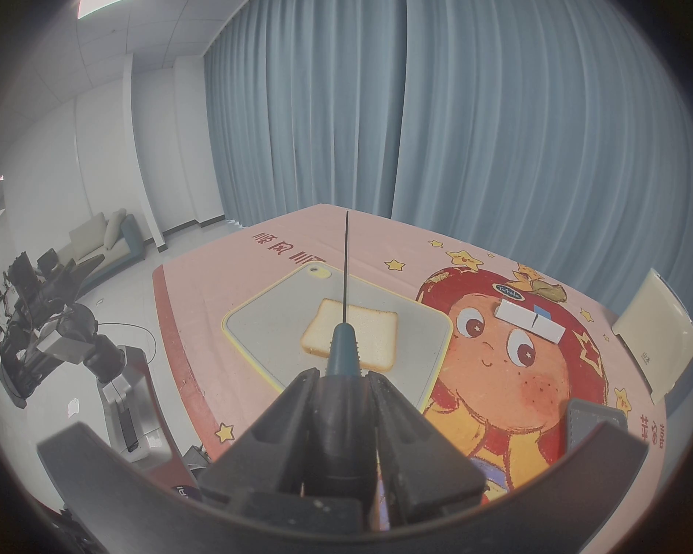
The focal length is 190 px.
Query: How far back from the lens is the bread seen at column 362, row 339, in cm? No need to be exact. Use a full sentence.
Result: From the viewpoint of this photo, the bread seen at column 362, row 339 is 20 cm away.
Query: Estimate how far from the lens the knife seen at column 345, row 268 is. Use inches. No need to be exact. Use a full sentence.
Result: The camera is separated from the knife seen at column 345, row 268 by 13 in.
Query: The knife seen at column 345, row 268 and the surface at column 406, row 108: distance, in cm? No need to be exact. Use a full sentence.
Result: The distance of the knife seen at column 345, row 268 from the surface at column 406, row 108 is about 89 cm.
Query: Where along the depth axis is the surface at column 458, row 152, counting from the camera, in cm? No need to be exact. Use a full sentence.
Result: The surface at column 458, row 152 has a depth from the camera of 69 cm.
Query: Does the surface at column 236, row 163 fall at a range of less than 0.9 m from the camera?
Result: No
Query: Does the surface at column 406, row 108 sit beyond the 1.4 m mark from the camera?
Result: No
